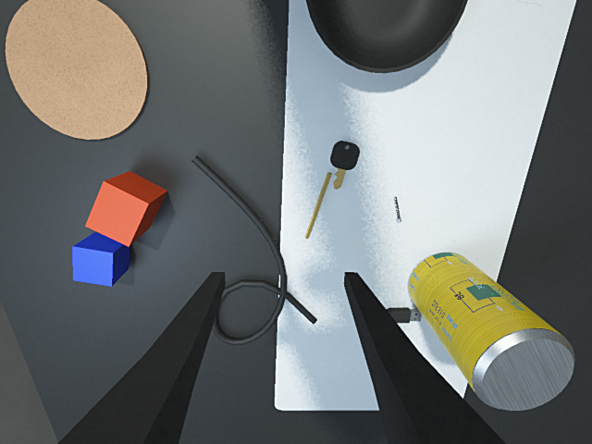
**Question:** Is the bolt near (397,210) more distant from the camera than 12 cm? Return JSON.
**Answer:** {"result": true}

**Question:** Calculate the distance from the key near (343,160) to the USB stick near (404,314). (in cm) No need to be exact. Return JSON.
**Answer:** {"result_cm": 17}

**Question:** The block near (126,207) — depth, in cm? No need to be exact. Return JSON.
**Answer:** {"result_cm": 24}

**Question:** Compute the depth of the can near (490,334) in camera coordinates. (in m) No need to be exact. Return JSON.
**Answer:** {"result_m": 0.21}

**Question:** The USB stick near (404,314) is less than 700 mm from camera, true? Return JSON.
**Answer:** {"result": true}

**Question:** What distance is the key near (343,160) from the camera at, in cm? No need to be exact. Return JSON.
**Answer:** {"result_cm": 27}

